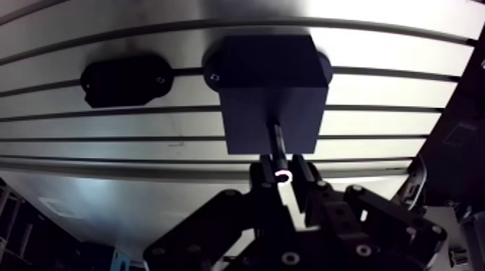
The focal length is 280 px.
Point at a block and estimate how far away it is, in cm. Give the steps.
Location: (271, 86)
Opposite edges: (219, 94), (327, 94)
Apparent span = 327 − 219 = 108 px
Actual span ≈ 7.4 cm
Depth = focal length × actual span / apparent span = 280 × 7.4 / 108 = 19.2 cm
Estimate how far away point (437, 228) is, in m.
0.091
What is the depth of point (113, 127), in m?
0.328
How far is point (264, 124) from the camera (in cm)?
20.7
